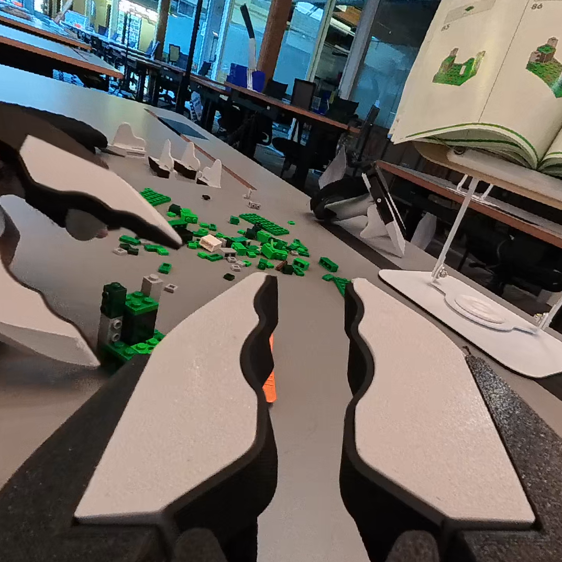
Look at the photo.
Question: How far away does the white stand at (482, 316) sit from the point where this was shot in cm? Answer in JSON.
Answer: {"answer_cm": 46.9}

Question: How far away does the spot at (22, 324) sit from the point where this was shot in cm? Answer in JSON.
Answer: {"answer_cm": 19.8}

Question: How far away does the model at (133, 319) sit from the point where this was shot in cm? Answer in JSON.
Answer: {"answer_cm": 22.7}

Question: How far away does the spot at (316, 276) sit from the point where this was shot in cm? Answer in JSON.
Answer: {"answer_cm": 46.4}

